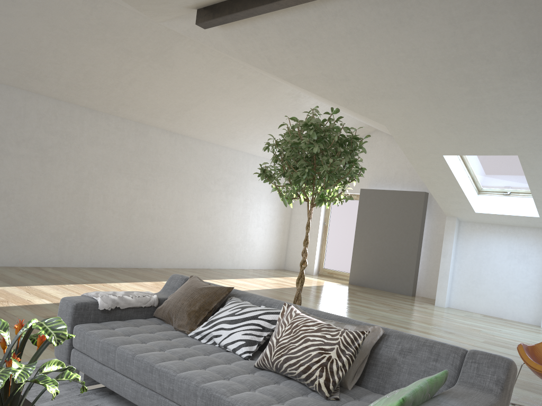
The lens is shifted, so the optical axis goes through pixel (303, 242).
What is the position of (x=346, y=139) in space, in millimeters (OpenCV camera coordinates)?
(304, -725, 3332)

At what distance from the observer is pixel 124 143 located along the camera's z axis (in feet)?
28.5

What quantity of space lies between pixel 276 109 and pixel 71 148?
3.79 m

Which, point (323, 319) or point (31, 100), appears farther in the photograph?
point (31, 100)

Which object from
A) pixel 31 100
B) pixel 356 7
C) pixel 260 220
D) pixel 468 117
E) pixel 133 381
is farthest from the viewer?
pixel 260 220

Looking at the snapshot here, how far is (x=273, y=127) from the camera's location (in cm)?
1002

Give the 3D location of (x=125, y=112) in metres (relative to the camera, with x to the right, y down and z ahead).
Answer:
(-3.20, -2.33, 8.42)

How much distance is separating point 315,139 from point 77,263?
261 inches

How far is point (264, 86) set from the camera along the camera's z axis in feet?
27.5

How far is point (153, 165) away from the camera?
30.2ft

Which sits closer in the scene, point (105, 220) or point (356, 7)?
point (356, 7)

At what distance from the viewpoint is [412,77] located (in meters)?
5.60

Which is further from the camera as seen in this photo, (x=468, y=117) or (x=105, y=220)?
(x=105, y=220)

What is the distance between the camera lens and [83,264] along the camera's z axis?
27.3ft

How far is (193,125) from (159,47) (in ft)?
8.32

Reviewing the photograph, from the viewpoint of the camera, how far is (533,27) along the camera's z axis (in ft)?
14.4

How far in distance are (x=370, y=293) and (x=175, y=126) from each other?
515 centimetres

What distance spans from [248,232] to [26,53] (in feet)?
19.8

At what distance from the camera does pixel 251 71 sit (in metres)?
7.87

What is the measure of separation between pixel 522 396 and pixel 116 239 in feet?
24.1

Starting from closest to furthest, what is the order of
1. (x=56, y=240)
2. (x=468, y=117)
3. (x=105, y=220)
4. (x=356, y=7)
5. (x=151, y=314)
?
1. (x=151, y=314)
2. (x=356, y=7)
3. (x=468, y=117)
4. (x=56, y=240)
5. (x=105, y=220)

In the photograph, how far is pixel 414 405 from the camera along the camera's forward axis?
5.82ft

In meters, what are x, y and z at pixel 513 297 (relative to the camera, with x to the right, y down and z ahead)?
(3.68, 0.98, 8.25)
